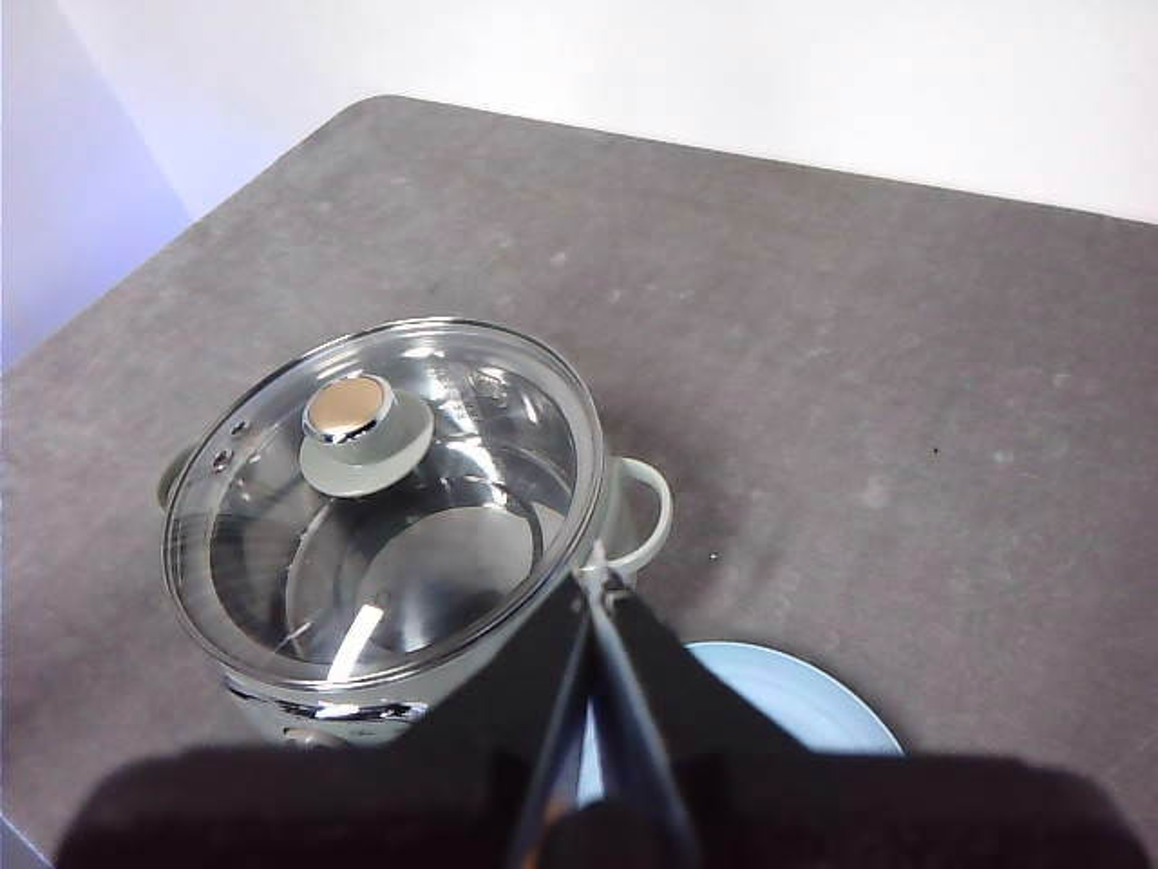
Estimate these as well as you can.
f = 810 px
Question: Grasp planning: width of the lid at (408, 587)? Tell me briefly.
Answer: About 24 centimeters, judging by the image.

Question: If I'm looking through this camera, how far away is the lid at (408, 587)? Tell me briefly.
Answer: About 53 centimeters from the camera.

